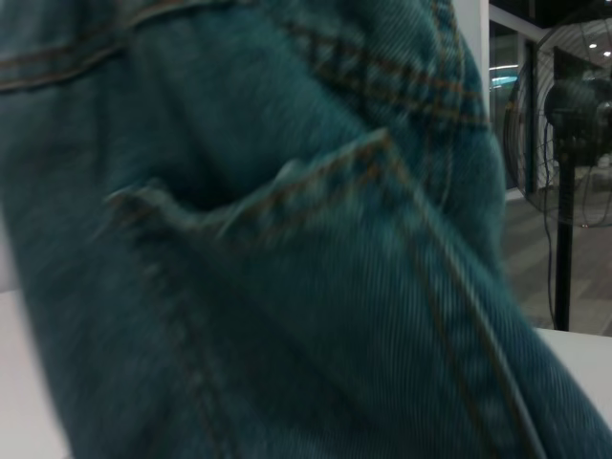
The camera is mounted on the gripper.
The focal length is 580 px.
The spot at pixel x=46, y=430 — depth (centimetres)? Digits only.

45.4

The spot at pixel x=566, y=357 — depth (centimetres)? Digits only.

52.6

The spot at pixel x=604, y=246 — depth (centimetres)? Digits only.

344.2

